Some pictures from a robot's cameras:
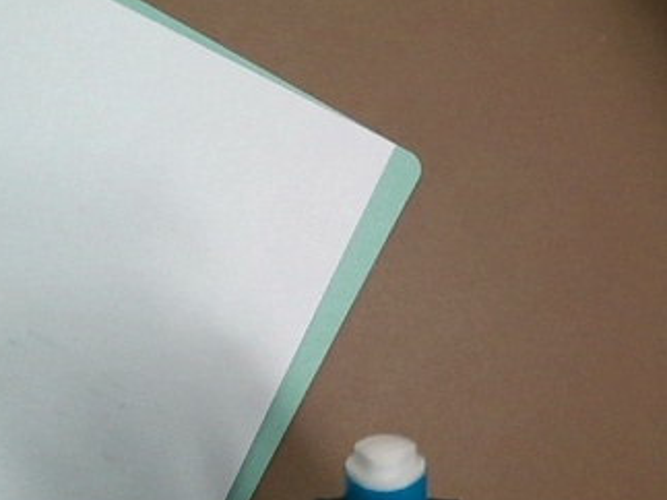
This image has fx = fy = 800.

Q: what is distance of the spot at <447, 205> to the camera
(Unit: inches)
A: approx. 15.8 inches
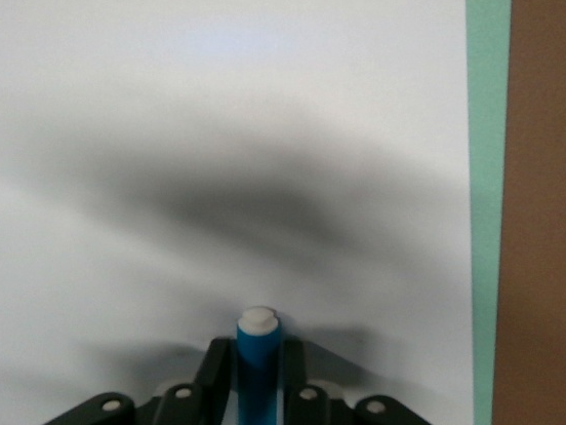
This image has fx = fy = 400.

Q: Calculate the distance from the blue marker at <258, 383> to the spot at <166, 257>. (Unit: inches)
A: approx. 2.3 inches
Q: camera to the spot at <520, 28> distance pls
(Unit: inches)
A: approx. 5.5 inches
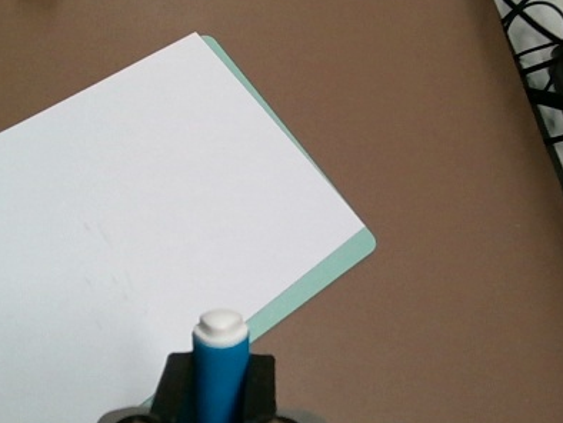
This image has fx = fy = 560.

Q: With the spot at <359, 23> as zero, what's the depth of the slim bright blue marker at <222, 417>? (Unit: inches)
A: approx. -13.5 inches
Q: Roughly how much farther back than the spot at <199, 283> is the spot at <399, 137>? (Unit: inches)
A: approx. 3.2 inches
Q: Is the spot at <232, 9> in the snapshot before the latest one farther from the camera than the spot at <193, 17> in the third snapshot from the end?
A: nope
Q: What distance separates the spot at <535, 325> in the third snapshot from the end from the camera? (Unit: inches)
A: approx. 15.8 inches
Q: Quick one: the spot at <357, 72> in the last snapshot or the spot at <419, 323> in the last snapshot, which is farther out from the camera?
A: the spot at <357, 72> in the last snapshot
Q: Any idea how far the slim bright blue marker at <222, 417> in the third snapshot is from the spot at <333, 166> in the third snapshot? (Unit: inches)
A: approx. 11.9 inches
